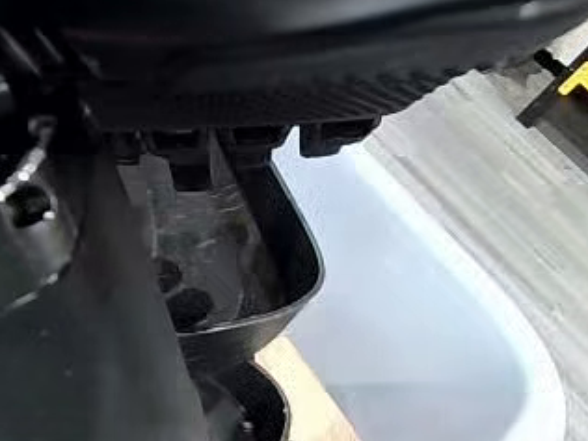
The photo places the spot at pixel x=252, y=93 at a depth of 6 cm.
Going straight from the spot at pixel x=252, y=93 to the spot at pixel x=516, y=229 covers 128 cm.
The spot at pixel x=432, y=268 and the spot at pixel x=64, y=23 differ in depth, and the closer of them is the spot at pixel x=64, y=23.
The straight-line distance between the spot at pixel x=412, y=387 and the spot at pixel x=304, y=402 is 5 cm.
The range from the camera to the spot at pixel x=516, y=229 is 125 cm.
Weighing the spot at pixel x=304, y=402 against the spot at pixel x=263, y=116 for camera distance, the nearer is the spot at pixel x=263, y=116.
